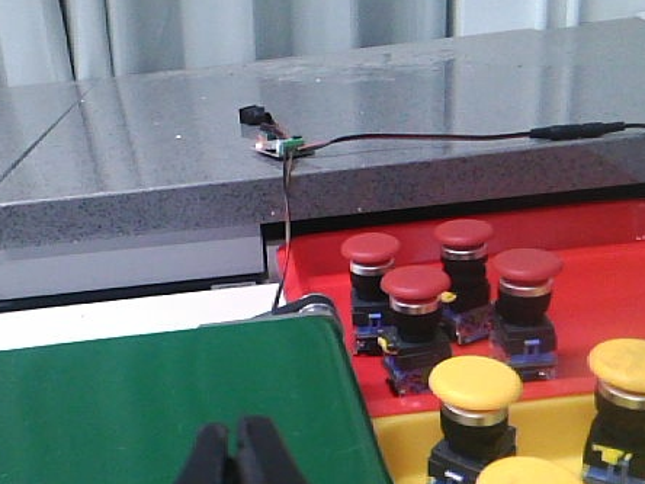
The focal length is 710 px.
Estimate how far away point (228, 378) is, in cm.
35.2
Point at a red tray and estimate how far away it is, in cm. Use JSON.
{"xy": [628, 279], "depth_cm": 53.4}
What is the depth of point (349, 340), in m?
0.498
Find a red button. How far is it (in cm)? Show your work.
Location: (414, 284)
Endpoints: (381, 283), (449, 283)
Apparent size = 449 - 381 = 68 px
Physical size ~ 3.7 cm
Depth = focal length * physical size / apparent size = 710 * 3.7 / 68 = 38.6 cm
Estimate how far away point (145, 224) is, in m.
0.567
